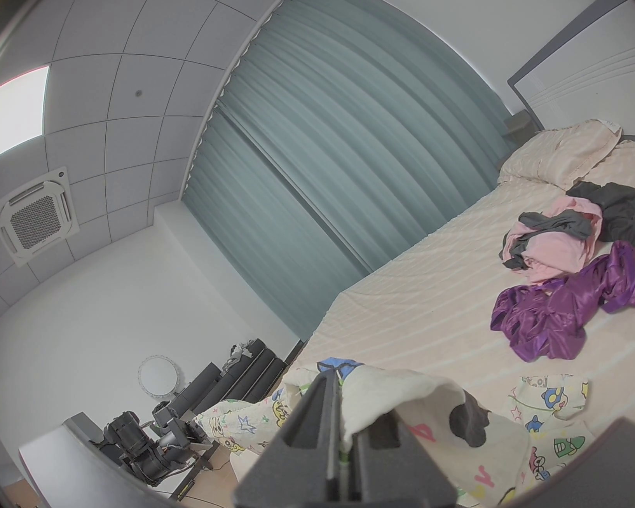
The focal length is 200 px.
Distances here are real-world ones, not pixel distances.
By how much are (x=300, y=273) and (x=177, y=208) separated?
2.247 metres

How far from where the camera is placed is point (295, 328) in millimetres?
2710

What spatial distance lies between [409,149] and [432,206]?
1.536ft

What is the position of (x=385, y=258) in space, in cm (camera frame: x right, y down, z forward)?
(61.0, 3.5, 174.7)

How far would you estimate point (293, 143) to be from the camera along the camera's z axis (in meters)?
1.723

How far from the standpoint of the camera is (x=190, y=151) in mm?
2304

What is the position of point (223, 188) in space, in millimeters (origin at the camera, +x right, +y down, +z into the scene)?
(-1172, -816, 2345)

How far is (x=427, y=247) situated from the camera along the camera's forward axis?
3.486ft

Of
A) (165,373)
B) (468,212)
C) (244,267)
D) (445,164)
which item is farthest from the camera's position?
(244,267)

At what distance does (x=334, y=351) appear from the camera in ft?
2.933

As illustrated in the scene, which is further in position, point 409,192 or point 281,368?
point 281,368

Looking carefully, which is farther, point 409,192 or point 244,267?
point 244,267

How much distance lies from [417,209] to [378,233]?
1.277 feet

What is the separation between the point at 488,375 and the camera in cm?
26.3

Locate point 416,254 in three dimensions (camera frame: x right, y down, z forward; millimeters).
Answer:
(596, -3, 1122)

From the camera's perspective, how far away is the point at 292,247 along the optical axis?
2.180 metres

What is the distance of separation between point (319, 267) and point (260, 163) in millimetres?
1245

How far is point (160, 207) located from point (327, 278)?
2704 mm

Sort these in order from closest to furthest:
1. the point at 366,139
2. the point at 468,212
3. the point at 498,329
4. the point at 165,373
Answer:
the point at 498,329, the point at 468,212, the point at 366,139, the point at 165,373

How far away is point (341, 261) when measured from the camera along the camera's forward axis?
1957mm

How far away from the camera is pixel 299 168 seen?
179.5cm

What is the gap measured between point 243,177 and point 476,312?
7.684 feet

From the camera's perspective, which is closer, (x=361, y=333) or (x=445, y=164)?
(x=361, y=333)
